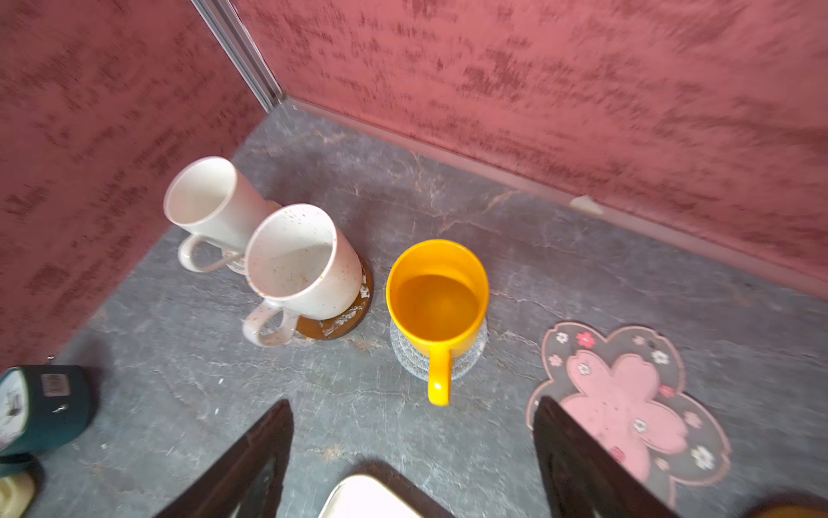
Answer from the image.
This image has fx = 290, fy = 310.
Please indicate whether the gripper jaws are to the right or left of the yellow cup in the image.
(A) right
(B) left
B
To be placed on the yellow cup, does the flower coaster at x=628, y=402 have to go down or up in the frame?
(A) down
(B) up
B
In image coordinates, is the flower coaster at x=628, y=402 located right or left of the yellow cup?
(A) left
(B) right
B
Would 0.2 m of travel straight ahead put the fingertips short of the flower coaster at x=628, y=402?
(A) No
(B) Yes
A
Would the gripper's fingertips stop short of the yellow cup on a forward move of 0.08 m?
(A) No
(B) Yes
B
